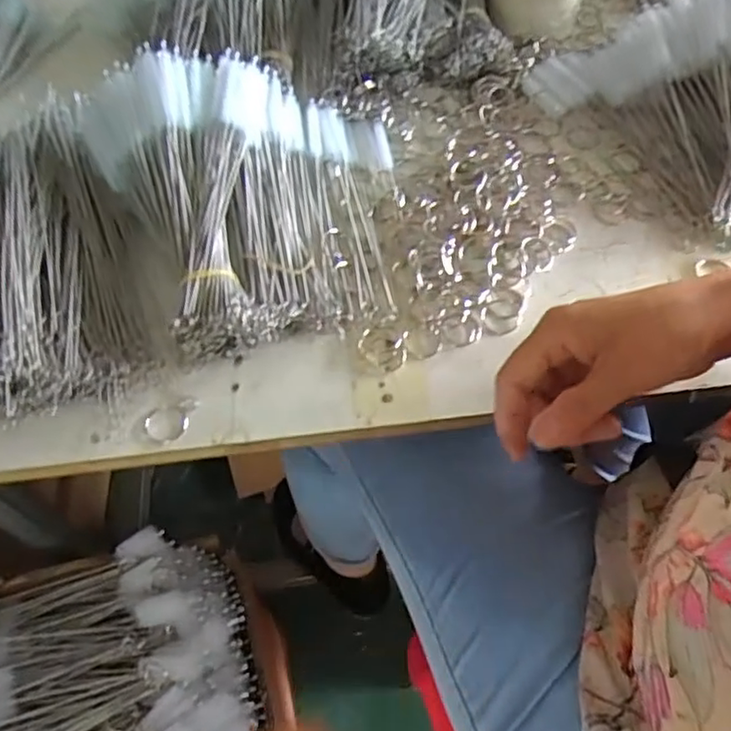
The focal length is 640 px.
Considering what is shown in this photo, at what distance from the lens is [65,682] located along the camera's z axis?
1.809 ft

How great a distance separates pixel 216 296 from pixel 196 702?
0.35 metres

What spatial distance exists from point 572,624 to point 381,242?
0.27 meters

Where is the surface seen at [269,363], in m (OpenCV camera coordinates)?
(-0.060, -0.001, 0.401)

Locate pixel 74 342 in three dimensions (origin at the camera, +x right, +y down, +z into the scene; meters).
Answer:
(-0.174, -0.014, 0.383)

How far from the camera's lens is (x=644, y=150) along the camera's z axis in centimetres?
48.3

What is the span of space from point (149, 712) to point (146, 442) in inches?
11.52

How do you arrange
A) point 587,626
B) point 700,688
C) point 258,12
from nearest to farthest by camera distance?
point 700,688, point 587,626, point 258,12

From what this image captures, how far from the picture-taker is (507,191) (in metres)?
0.47

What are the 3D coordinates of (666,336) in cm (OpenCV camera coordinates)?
(14.2, -1.4, 30.3)

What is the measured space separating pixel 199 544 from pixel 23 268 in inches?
13.02

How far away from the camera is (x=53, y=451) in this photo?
1.215 ft

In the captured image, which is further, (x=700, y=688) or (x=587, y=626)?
(x=587, y=626)

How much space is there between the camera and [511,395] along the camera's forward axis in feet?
1.08

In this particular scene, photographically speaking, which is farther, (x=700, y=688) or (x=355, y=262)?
(x=355, y=262)

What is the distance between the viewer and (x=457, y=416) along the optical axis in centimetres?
38.2

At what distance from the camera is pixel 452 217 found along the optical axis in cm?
45.0

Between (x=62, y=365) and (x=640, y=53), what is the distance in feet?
1.60

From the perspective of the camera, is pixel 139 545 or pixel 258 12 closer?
pixel 258 12

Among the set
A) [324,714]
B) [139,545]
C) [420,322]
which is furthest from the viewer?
[324,714]

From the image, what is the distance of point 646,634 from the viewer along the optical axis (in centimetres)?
22.8

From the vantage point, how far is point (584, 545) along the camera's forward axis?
39.8 centimetres

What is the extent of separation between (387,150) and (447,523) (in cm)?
28.1
